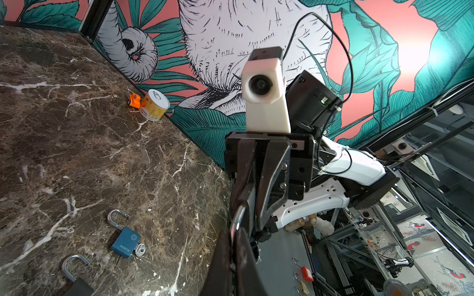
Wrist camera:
Suppose the silver padlock shackle at x=78, y=256 gets bumped rightward in the photo. Does that move it toward the centre?

yes

Hand placement for shoving the silver padlock shackle at x=78, y=256 toward the gripper: left or right side of it, from the camera's view?

left

Should a rope on the blue padlock at x=126, y=244 be pulled rightwards to centre it in the frame?

yes

